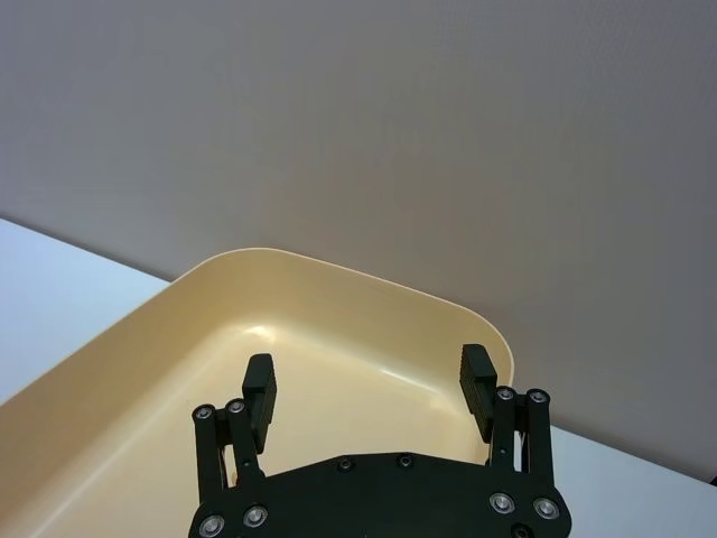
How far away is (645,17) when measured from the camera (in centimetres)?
17.8

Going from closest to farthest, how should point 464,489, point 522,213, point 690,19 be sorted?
point 464,489
point 690,19
point 522,213

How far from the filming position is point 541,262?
26.2cm

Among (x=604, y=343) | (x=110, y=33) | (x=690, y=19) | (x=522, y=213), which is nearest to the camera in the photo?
(x=690, y=19)

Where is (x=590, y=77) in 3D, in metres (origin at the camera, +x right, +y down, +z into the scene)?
(0.106, -0.087, 0.198)

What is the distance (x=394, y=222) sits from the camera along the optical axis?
0.293 m

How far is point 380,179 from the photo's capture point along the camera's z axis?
10.97 inches

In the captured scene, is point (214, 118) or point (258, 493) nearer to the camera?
point (258, 493)

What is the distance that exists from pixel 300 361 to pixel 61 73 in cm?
30.0

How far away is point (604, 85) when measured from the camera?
19.7 cm

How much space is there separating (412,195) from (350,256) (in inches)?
3.01

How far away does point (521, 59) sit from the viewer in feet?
0.675

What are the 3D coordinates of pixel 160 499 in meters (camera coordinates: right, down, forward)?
(-0.124, 0.145, 0.277)

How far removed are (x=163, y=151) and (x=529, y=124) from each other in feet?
0.903

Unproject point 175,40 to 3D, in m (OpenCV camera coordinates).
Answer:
(-0.118, -0.149, 0.284)

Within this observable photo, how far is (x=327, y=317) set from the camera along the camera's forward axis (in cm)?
36.3

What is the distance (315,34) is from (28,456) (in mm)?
288

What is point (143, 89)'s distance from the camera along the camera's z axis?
1.050 ft

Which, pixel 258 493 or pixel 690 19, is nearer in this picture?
pixel 258 493

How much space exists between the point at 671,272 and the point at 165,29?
1.094ft

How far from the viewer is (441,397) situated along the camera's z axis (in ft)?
1.091

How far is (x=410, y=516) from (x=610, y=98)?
7.70 inches

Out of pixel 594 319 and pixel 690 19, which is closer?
pixel 690 19
